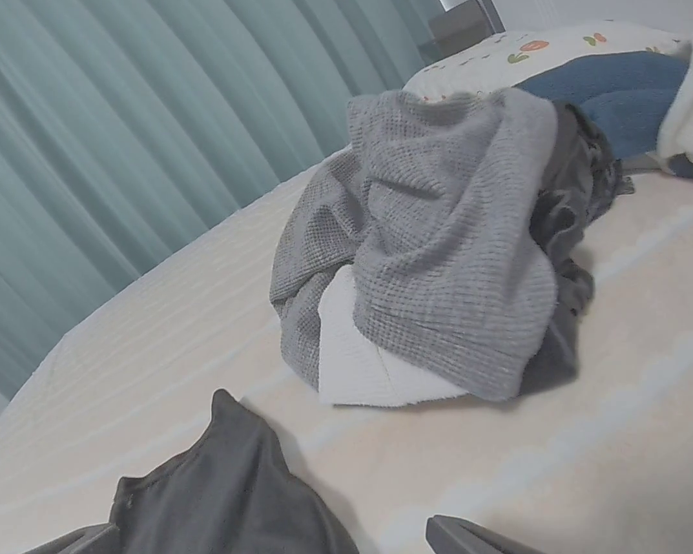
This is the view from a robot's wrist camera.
(1) Distance of the point at (483,161) from the lens (mm)? Roughly is fine. Just the number.
Solution: 168
(2) How far is the point at (483,161) to the point at (82,339) (mm)? Roughly is fine. Just the number.
Solution: 1119
(3) I'd like to know how much farther the point at (175,447) is than the point at (340,381) from where the camera is. In mm, please. Roughly is fine. Just the number.
Solution: 36
